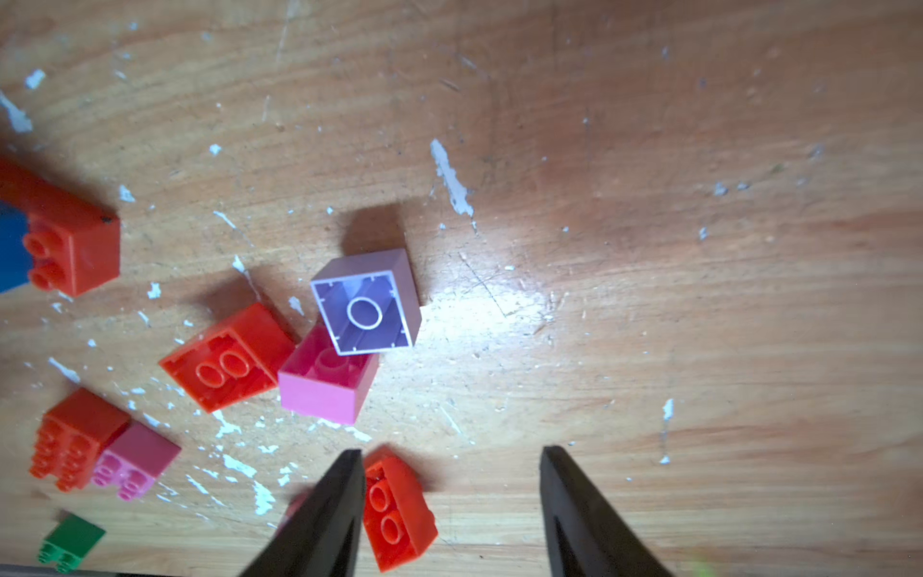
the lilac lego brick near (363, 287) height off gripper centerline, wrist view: Up by 1.2in
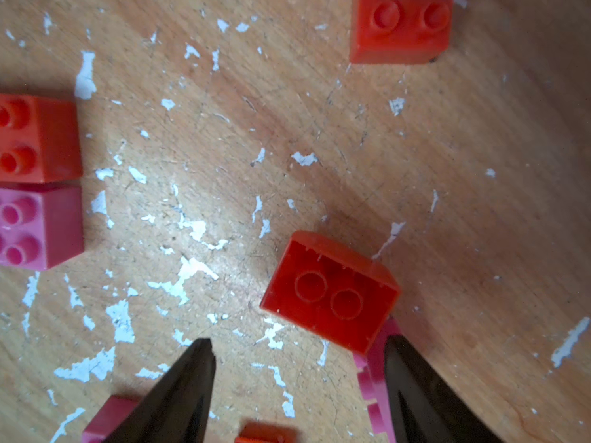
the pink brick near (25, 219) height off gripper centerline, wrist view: Up by 1.3in
